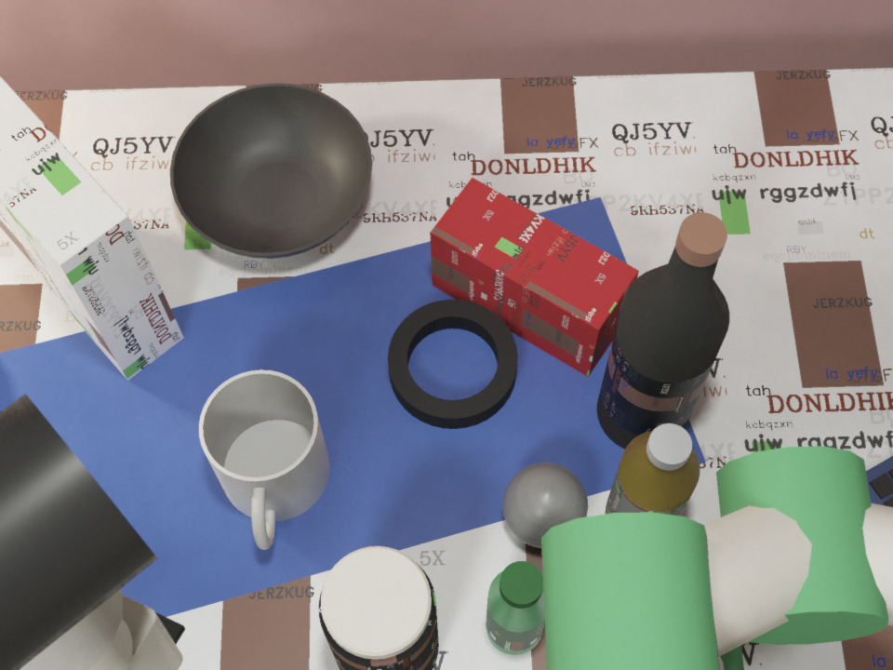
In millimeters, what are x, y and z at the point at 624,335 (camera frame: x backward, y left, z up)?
(-926, -126, 0)

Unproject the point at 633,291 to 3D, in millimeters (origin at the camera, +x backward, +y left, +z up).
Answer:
(-915, -131, 30)

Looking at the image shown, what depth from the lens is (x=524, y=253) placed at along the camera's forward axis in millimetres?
1046

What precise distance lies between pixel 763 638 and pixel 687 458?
18.1cm

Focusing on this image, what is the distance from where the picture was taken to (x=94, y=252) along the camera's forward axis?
936mm

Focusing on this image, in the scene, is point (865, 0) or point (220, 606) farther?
point (865, 0)

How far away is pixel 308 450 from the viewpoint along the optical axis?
0.971 m

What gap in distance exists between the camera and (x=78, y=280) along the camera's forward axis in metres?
0.947

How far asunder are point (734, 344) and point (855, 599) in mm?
441

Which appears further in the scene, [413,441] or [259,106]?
[259,106]

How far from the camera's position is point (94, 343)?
44.14 inches

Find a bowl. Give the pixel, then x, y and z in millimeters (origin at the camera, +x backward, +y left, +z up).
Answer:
(271, 170), at (-1189, 160, 149)

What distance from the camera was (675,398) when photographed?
96.8cm

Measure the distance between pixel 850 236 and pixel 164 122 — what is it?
0.634 m

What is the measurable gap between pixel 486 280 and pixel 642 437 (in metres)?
0.200

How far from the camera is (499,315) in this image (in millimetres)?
1108

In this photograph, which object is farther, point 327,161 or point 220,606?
point 327,161

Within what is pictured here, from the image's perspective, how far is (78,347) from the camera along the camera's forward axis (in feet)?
3.674
